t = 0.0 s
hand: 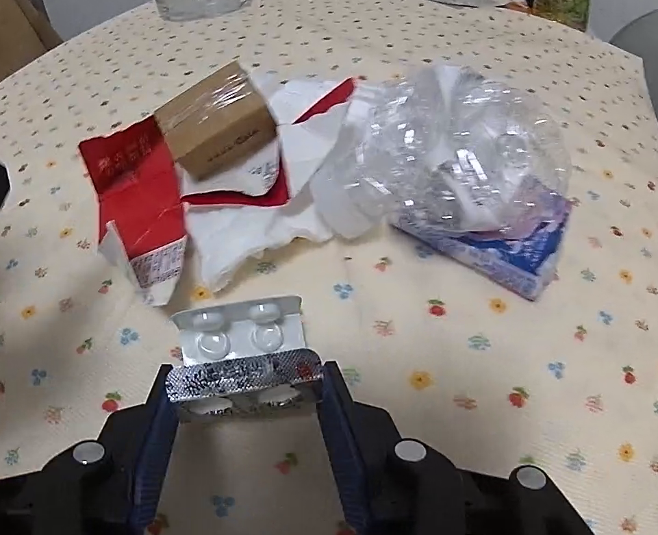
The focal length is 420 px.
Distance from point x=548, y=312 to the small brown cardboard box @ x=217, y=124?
15.8 centimeters or so.
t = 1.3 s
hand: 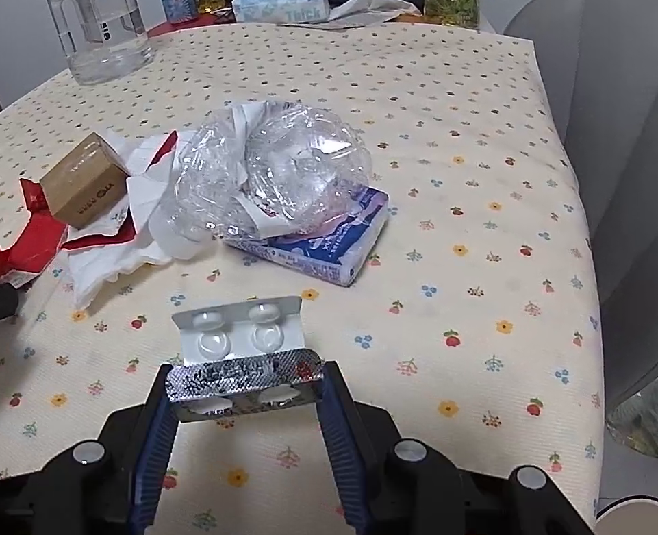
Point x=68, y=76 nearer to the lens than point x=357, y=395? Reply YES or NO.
NO
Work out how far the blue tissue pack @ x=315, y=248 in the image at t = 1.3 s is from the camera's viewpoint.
I'd estimate 19.0 centimeters.
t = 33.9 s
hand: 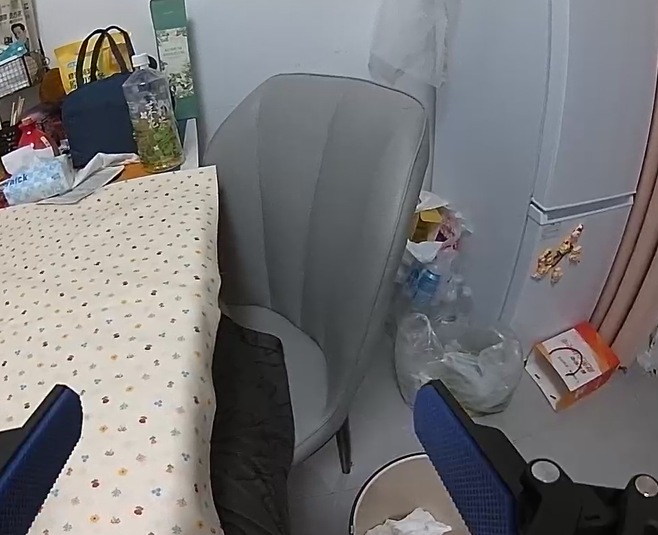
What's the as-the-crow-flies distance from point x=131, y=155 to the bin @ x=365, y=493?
The distance is about 78.0 centimeters.
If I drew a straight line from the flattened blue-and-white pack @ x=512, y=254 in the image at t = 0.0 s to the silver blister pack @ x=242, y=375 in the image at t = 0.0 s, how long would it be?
Approximately 11.1 centimeters.
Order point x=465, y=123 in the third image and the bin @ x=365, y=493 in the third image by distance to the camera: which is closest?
The closer one is the bin @ x=365, y=493 in the third image.
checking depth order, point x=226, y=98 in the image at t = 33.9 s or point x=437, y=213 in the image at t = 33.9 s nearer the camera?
Point x=226, y=98 in the image at t = 33.9 s is closest.
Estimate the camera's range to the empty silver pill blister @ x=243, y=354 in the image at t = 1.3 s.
About 12.3 centimeters.
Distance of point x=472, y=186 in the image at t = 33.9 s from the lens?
The camera is 117.3 centimeters from point x=472, y=186 in the image at t = 33.9 s.
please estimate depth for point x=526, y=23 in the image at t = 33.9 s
Looks like 74.9 centimeters.
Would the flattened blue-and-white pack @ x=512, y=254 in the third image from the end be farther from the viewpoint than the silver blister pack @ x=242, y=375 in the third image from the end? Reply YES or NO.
YES
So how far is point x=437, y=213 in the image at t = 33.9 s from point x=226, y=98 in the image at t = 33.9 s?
Looks like 72.2 centimeters.
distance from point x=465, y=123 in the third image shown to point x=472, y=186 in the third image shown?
I'd say 18.2 centimeters.
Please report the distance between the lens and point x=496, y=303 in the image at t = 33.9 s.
Depth: 116.5 centimeters.
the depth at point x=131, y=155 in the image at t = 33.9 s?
Maybe 78.5 centimeters.
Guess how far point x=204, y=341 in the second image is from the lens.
Maybe 12.3 centimeters.
